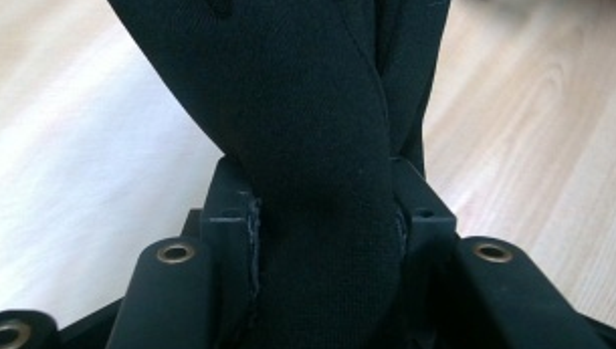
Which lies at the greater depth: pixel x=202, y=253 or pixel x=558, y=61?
Pixel x=558, y=61

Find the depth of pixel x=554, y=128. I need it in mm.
265 millimetres

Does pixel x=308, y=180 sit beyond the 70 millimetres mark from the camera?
Yes

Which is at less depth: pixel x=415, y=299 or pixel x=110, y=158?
Pixel x=415, y=299

